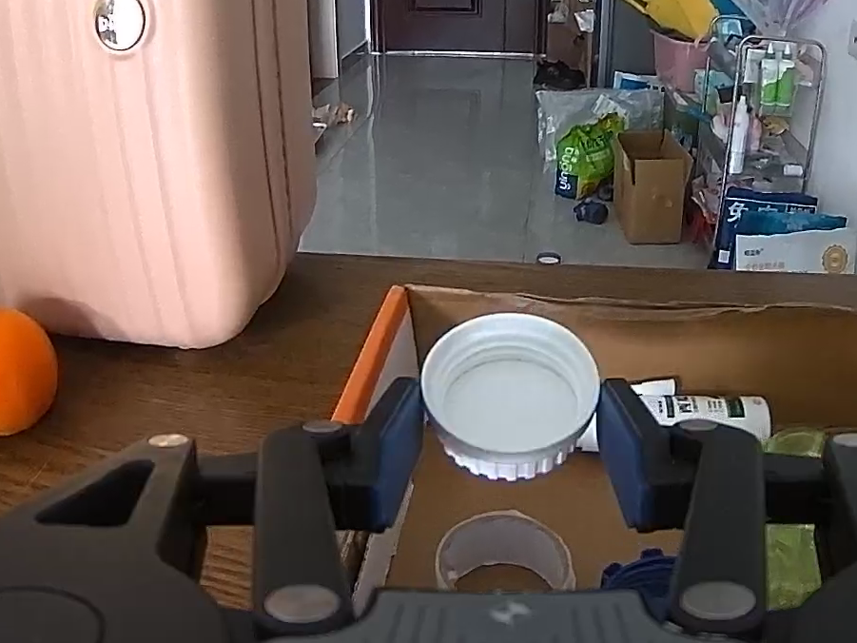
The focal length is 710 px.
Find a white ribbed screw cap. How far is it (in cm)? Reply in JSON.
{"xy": [511, 397], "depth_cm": 14.9}
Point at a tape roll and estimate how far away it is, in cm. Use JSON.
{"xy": [506, 552], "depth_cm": 22.3}
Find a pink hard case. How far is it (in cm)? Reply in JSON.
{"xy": [70, 119], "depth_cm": 27.4}
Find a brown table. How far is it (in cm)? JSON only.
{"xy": [124, 395], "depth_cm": 30.9}
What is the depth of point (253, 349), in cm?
35.1
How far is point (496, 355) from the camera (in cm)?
15.5
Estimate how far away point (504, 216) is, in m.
2.425
